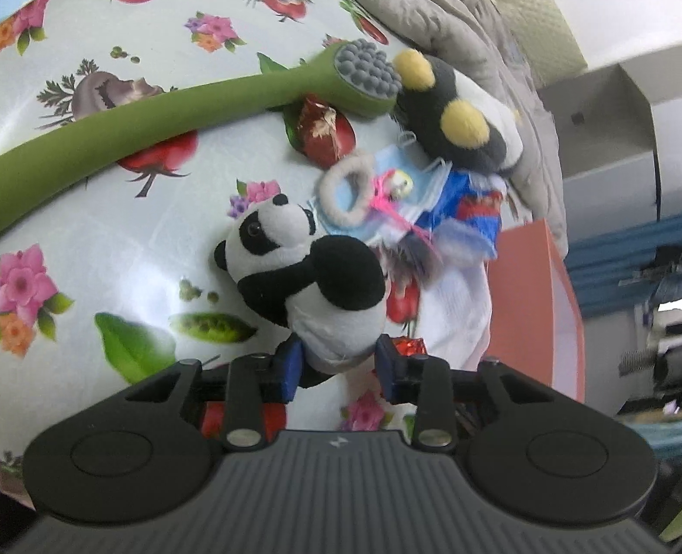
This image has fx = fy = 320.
Operator: So how far is the panda near (307, 281) from the floral sheet near (103, 237)? Answer in cm.
Robot: About 11.6 centimeters, straight-line.
Operator: Given the panda near (307, 281) and pixel (488, 254), return the one farther from the camera.
Robot: Pixel (488, 254) is further away.
Operator: Range to the floral sheet near (103, 237)? Answer in cm.
Robot: 14.1 centimeters from the camera.
Operator: Which of the two, pixel (542, 44) or pixel (147, 344), is further from the camera?
Robot: Probably pixel (542, 44).
Operator: What's the depth of pixel (241, 168) in this frame? Answer in cm.
Robot: 21.4 centimeters, roughly.
